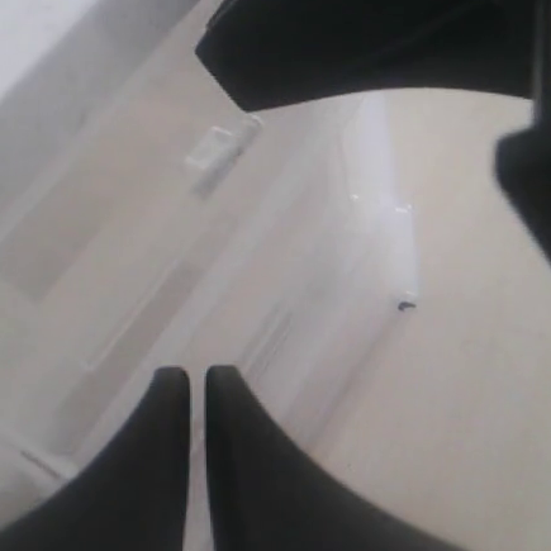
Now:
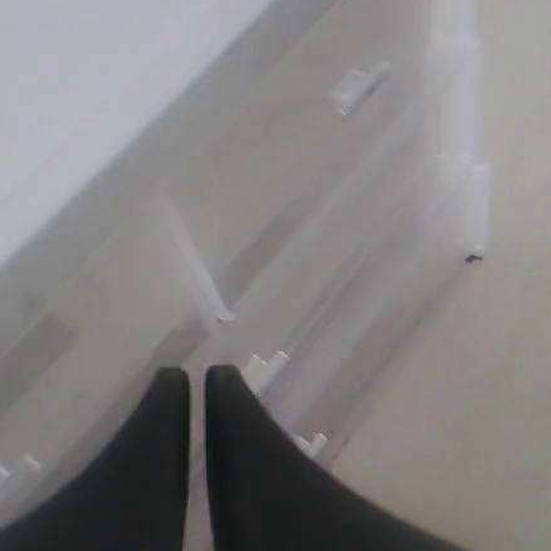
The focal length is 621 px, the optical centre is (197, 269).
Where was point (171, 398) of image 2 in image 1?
on the gripper
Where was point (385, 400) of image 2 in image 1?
hidden
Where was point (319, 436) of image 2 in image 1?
hidden
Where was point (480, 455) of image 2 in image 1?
hidden
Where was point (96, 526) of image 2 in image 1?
on the gripper
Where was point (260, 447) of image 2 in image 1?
on the gripper
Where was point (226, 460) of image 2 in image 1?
on the gripper
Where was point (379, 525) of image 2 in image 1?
on the gripper
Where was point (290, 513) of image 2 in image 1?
on the gripper
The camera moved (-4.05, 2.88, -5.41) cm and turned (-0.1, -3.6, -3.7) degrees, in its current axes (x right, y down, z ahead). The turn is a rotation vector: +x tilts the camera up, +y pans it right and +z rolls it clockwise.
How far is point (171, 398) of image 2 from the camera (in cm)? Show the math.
In image 1: it moves with the camera, so can't triangulate
Estimated depth ≈ 10.0 cm
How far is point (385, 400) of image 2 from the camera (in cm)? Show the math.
In image 1: hidden, so can't triangulate
Estimated depth ≈ 34.2 cm
